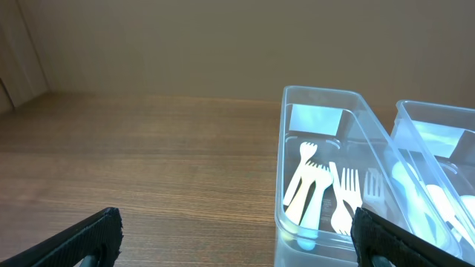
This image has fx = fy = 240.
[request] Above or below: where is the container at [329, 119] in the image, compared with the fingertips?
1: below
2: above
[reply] 2
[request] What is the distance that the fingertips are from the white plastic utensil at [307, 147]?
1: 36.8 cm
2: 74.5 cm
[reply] 1
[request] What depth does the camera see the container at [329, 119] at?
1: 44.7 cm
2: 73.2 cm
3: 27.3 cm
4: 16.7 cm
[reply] 1
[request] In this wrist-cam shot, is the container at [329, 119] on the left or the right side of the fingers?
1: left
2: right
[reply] 2
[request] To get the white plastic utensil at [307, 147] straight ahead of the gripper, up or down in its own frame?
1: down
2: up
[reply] 1
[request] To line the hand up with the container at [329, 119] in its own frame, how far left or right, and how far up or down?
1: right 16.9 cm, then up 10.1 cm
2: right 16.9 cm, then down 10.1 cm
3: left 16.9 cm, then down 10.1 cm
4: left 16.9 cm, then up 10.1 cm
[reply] 2
